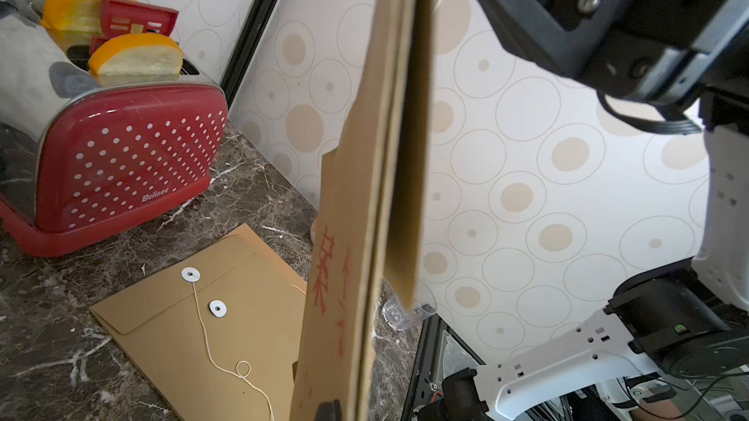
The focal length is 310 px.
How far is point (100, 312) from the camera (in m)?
0.343
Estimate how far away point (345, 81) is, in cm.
68.1
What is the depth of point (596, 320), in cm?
37.4
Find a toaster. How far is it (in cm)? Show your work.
Position in the image: (81, 153)
Edges: (26, 252), (86, 66)
Size in pixels = √((86 - 26)² + (252 - 66)²) = 195 px
Actual size ≈ 19.4 cm
Depth = focal length · actual size / size in pixels = 310 · 19.4 / 195 = 30.8 cm
